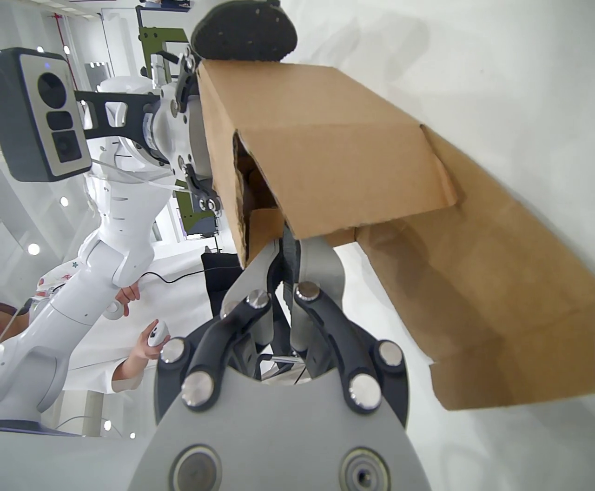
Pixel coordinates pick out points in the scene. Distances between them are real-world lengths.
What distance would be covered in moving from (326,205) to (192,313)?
0.80 meters

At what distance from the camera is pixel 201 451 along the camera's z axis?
4.5cm

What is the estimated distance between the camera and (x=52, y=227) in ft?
14.29

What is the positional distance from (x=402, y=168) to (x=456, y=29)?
0.05 meters

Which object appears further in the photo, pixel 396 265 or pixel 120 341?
pixel 120 341

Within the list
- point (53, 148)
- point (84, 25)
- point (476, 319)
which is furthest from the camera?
point (84, 25)

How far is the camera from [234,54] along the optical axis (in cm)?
11.0

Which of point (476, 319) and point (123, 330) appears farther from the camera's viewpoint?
point (123, 330)

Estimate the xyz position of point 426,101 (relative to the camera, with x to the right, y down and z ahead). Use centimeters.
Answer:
(5.4, -5.3, 8.4)

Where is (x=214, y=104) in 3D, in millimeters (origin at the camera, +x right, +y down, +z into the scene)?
(-33, -55, 91)

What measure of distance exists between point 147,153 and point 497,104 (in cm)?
24.4

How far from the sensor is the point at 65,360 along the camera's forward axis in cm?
38.6

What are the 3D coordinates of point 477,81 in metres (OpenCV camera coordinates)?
(0.061, -0.050, 0.066)

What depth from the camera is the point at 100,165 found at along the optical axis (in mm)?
249

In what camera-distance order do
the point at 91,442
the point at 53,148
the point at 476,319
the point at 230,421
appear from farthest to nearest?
the point at 91,442 → the point at 53,148 → the point at 476,319 → the point at 230,421

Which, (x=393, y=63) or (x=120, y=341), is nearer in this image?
(x=393, y=63)

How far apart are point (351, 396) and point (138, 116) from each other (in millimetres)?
236

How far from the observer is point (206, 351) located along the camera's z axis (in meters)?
0.06

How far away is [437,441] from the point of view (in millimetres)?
112

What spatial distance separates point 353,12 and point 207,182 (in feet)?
0.45

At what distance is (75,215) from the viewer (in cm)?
501.9

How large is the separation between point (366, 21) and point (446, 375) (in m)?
0.18

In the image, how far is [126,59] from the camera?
16.115 feet
